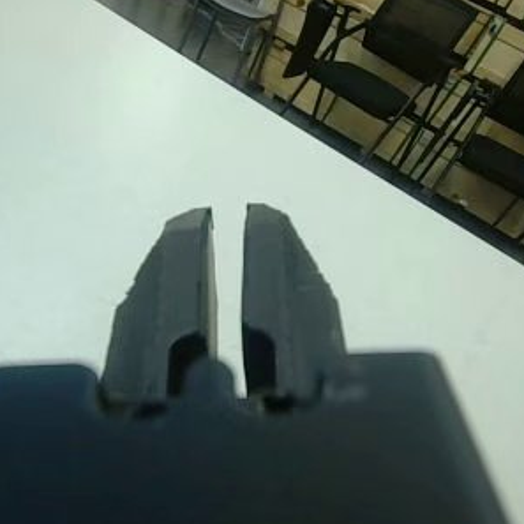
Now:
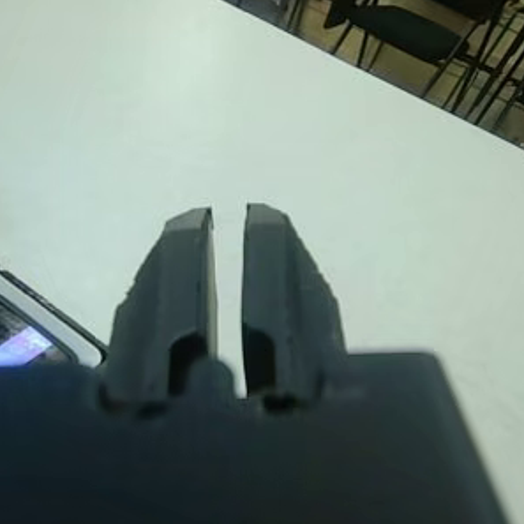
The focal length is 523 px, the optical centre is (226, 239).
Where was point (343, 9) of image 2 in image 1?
[302, 61]
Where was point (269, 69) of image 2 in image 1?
[219, 129]
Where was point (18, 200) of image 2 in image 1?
out of view
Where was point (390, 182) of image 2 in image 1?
[326, 251]
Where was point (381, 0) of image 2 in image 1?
[338, 57]
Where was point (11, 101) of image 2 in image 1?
out of view
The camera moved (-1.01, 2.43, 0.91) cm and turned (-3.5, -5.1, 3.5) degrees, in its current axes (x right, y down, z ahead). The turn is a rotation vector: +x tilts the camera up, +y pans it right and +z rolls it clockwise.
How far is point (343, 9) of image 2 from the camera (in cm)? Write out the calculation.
In image 1: (302, 61)
Lens distortion: small
Without the rotation = (302, 61) rotated by (3.5, 5.1, -3.5) degrees = (340, 15)
Disparity in y = 15 − 9 = 6 px, too small to triangulate
Depth by eye ≈ 246.2 cm
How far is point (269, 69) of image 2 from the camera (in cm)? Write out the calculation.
In image 1: (219, 129)
Lens distortion: small
Without the rotation = (219, 129) rotated by (3.5, 5.1, -3.5) degrees = (258, 94)
Disparity in y = 94 − 69 = 25 px
Pixels from centre = 94 − 239 = -145 px
Depth = (focal length × move down − pixels from centre × move ahead) / disparity = (523 × 2.43 − (-145) × 0.91) / 25 = (1270.89 − (-131.95)) / 25 = 1402.84 / 25 = 56.1 cm
